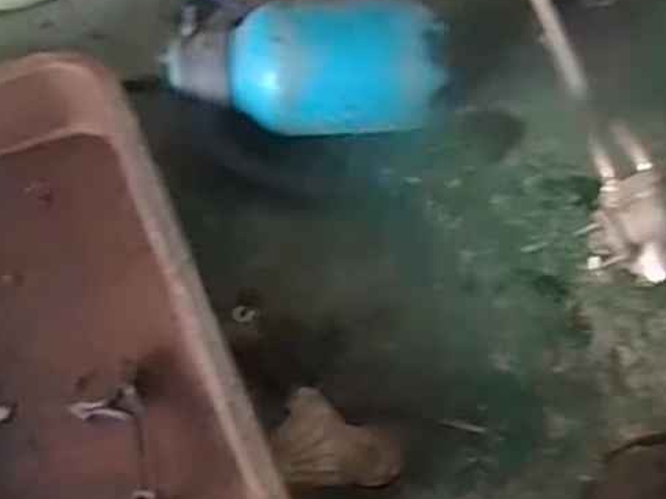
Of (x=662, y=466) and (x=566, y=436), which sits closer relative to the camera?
(x=662, y=466)

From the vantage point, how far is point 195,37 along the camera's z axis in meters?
0.852

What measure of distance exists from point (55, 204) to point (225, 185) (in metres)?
0.176

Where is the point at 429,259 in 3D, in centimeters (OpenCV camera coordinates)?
(10.0, 1.1, 83.3)

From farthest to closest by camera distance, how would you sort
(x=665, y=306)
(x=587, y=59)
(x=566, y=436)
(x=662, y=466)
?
1. (x=587, y=59)
2. (x=665, y=306)
3. (x=566, y=436)
4. (x=662, y=466)

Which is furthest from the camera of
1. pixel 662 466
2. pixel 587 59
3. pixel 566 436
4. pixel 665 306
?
pixel 587 59

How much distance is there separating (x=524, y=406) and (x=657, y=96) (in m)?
0.401

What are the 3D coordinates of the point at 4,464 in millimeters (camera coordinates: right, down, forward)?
(-300, 197, 739)

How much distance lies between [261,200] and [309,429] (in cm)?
26.2

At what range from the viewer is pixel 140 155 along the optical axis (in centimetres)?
78.5

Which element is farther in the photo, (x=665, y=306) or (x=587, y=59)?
(x=587, y=59)

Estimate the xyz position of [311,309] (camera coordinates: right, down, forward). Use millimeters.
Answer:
(-22, 65, 872)

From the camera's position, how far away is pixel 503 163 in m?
0.899

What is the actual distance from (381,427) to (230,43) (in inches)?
15.85

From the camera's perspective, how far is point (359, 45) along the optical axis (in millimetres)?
833

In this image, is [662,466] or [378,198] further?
[378,198]

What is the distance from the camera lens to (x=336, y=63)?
2.717ft

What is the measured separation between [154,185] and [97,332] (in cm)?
15.5

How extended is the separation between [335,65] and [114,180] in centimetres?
25.2

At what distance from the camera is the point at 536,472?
2.328 ft

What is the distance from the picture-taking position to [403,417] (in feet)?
2.424

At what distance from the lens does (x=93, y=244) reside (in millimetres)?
834

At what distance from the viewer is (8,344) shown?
31.28 inches
